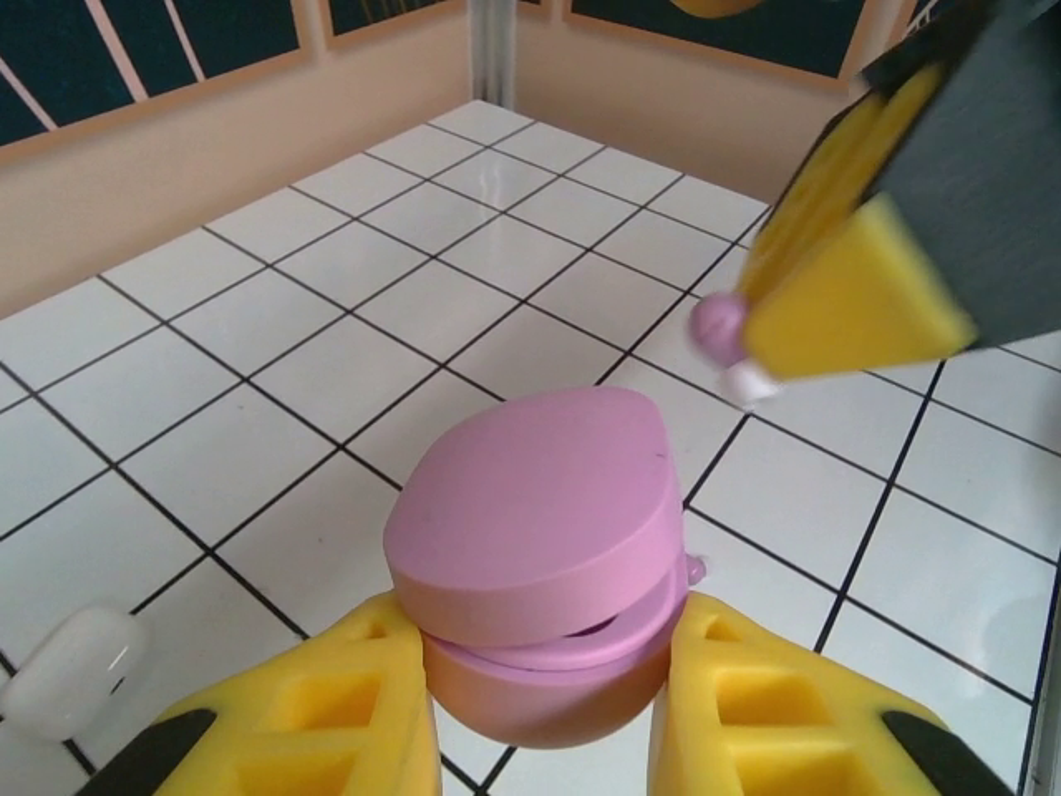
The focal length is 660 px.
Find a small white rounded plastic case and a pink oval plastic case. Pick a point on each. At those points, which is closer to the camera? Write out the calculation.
Small white rounded plastic case: at (68, 679), depth: about 30.4 cm
Pink oval plastic case: at (536, 556), depth: about 7.3 cm
Depths: 7.3 < 30.4
Closer to the camera: pink oval plastic case
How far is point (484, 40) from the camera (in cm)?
80.5
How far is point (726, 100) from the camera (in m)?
0.70
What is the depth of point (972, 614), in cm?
36.3
